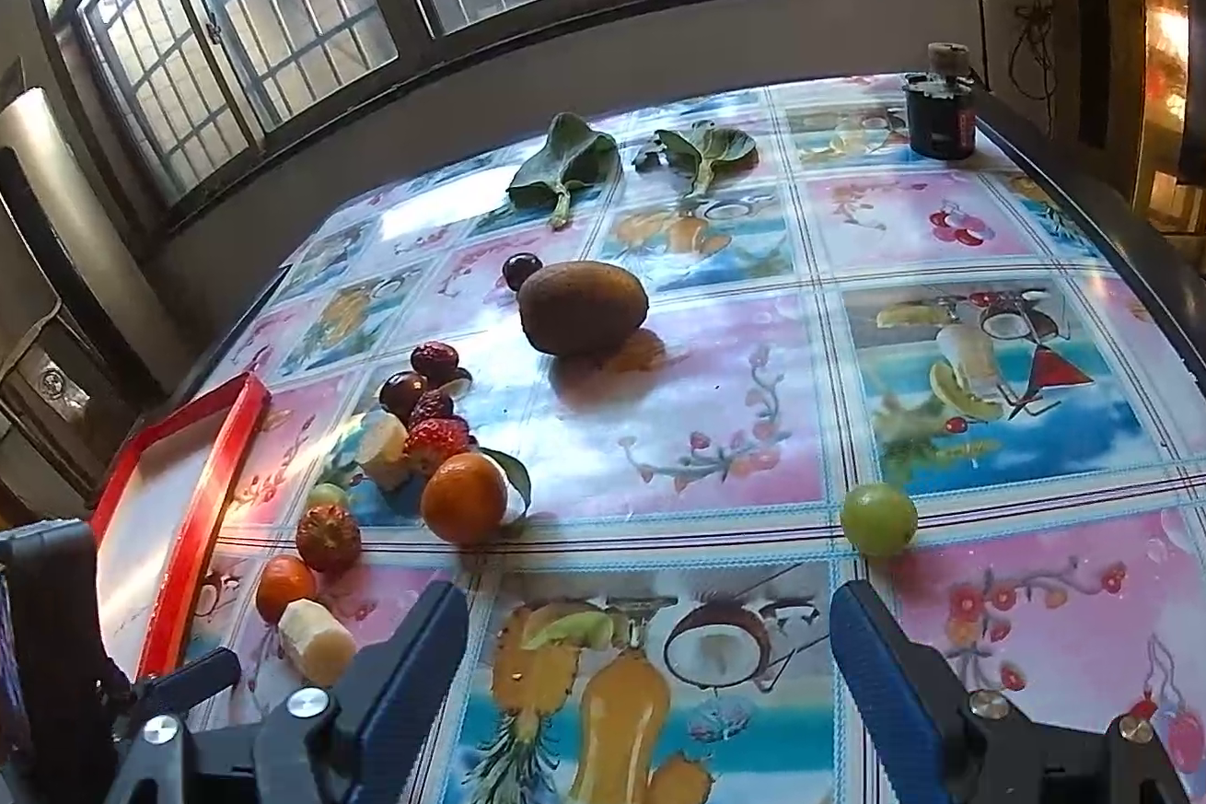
Which is more compact in actual size, the kiwi or the grape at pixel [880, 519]? Answer: the grape
Relative to the kiwi, which way is the grape in the photo: right or left? Answer: right
Assuming the kiwi stays put, should the grape be carried down or up in the picture to reach it? Answer: up
To be at the grape, must the kiwi go farther from the camera or closer to it? Answer: closer
